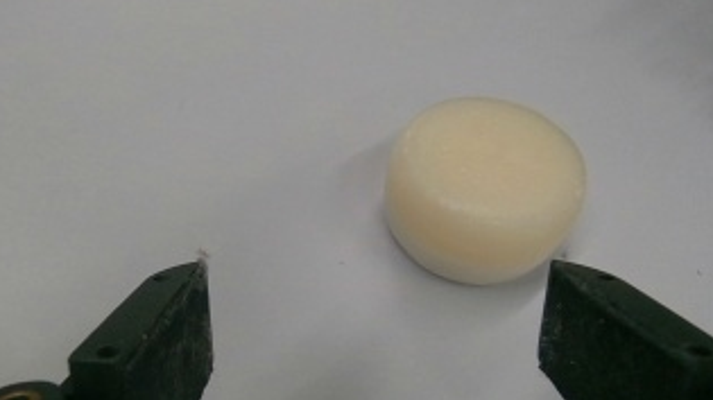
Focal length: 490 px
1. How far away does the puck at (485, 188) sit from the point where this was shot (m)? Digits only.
0.154
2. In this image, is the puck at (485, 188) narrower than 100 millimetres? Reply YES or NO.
YES.
